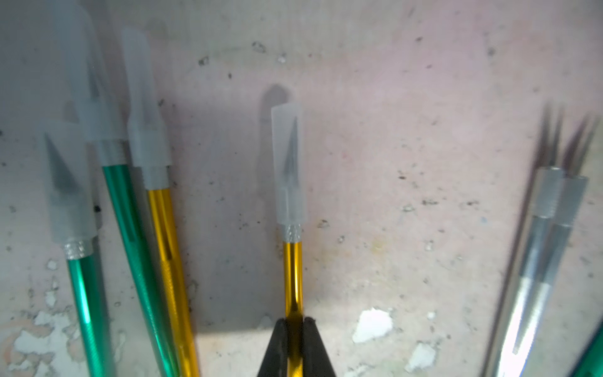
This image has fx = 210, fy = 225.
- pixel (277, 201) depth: 87 mm
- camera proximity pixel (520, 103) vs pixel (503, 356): pixel (520, 103)
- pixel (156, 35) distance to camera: 74 mm
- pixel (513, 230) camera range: 100 mm
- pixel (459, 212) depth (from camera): 96 mm
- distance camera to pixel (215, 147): 83 mm
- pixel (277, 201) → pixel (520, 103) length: 109 mm
